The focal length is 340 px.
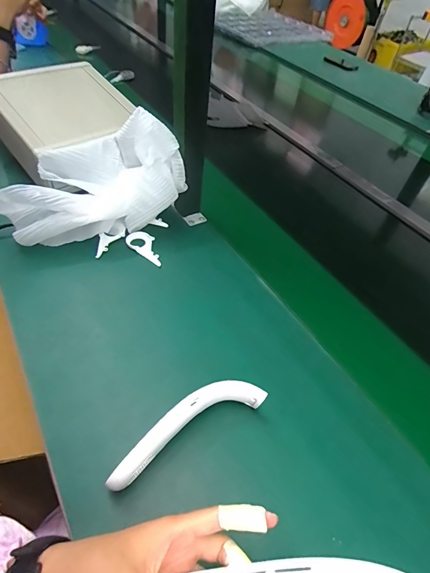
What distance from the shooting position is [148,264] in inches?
23.50

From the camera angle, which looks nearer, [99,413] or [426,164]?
[99,413]

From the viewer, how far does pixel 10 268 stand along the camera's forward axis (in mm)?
560

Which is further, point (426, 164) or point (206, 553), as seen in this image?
point (426, 164)

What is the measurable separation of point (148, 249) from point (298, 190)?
1561 millimetres

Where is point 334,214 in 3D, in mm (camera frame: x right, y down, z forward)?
(711, -429, 2066)

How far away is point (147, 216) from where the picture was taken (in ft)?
2.02

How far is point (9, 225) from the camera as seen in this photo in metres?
0.60

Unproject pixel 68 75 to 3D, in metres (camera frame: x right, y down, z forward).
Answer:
(-0.334, -0.480, 0.790)

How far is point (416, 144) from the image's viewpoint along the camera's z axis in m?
1.30

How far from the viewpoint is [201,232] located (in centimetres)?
67.4

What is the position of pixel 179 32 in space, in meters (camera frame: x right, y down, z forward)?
(-0.049, -0.343, 0.475)

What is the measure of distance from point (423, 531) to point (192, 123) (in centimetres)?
61.7

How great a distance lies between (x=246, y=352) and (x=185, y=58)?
42.7cm

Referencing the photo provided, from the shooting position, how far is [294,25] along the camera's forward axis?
173.4 centimetres

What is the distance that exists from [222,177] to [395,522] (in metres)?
0.61

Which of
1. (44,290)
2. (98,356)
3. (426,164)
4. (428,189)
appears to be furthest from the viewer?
(428,189)

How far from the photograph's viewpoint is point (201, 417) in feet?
1.37

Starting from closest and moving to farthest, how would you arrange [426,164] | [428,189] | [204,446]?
[204,446] → [426,164] → [428,189]

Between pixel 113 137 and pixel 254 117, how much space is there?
486mm

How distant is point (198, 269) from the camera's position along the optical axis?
59.2 cm

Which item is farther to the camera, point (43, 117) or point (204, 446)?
point (43, 117)

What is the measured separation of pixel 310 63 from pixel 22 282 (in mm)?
1480
